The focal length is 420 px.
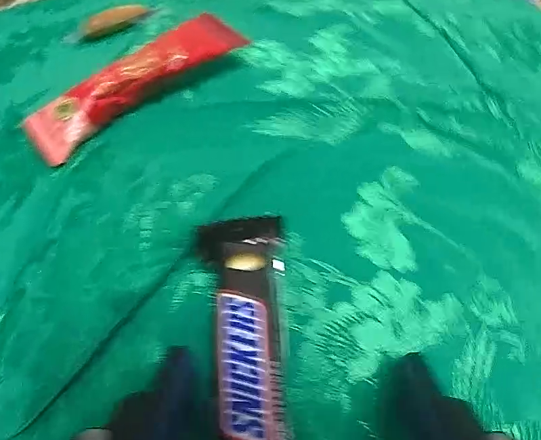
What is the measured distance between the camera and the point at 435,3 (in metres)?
0.40

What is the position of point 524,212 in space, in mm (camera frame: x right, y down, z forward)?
(119, -6, 173)

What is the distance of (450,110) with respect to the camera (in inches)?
9.09

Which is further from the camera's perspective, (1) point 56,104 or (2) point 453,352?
(1) point 56,104

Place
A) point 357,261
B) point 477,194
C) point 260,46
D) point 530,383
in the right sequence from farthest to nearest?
point 260,46 > point 477,194 > point 357,261 > point 530,383

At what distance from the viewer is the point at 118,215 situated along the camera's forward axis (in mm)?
174

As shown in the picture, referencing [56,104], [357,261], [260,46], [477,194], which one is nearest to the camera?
[357,261]

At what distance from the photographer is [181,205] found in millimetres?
177

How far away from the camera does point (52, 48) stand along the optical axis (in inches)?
12.79

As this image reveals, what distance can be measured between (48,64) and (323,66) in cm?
22.3

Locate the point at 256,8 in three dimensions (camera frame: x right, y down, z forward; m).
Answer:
(-0.014, -0.196, 0.356)

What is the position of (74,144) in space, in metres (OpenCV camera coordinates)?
(-0.104, -0.041, 0.203)

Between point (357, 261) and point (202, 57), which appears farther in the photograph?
point (202, 57)

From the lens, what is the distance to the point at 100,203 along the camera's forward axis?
179 mm

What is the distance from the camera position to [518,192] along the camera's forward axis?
0.598 ft

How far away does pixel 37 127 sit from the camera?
0.20 metres

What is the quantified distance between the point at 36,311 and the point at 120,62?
145 mm

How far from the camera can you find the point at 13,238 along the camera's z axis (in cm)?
16.7

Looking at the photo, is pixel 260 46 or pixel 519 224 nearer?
pixel 519 224

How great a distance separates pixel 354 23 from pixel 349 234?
9.51 inches

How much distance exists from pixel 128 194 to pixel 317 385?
0.12 meters

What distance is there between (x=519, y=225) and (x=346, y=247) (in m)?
0.08
